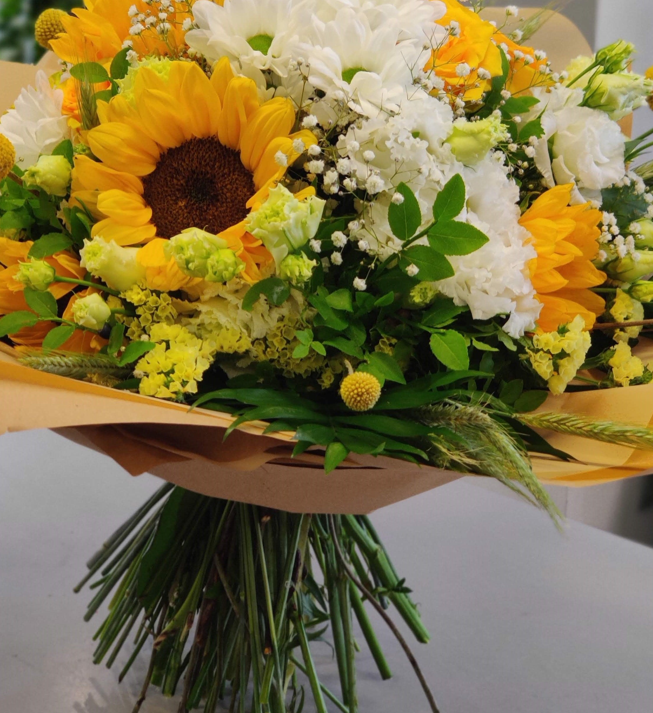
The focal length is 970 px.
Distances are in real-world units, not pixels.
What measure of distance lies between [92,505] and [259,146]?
597 millimetres

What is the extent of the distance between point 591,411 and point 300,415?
20cm

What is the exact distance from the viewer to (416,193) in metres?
0.58

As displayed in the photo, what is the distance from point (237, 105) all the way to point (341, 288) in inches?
5.0

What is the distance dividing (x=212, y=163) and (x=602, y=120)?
263 millimetres

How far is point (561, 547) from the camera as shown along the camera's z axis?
1052mm

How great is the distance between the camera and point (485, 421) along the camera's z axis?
52 cm

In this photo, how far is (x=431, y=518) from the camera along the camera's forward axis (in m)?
1.10

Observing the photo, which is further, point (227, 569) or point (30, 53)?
point (30, 53)

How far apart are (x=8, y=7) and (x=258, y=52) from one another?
435cm

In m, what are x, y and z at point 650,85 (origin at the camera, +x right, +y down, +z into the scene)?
(0.23, -0.19, 0.66)

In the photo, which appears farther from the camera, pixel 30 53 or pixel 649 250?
pixel 30 53

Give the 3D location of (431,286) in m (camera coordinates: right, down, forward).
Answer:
(0.06, -0.04, 0.58)

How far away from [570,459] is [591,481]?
4 centimetres

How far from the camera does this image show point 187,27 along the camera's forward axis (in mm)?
610

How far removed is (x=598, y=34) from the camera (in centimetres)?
158

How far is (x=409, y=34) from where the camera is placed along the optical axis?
1.97 feet

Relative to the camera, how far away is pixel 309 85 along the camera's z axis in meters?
0.59

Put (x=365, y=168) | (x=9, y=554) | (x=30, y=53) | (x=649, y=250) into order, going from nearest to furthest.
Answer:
(x=365, y=168) < (x=649, y=250) < (x=9, y=554) < (x=30, y=53)

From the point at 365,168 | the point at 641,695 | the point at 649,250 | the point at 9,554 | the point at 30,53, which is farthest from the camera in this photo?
the point at 30,53

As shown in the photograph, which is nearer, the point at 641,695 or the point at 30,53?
the point at 641,695

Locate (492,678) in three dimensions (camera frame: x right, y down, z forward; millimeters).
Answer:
(137, 265, 809)

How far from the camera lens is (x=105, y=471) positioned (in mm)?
1148
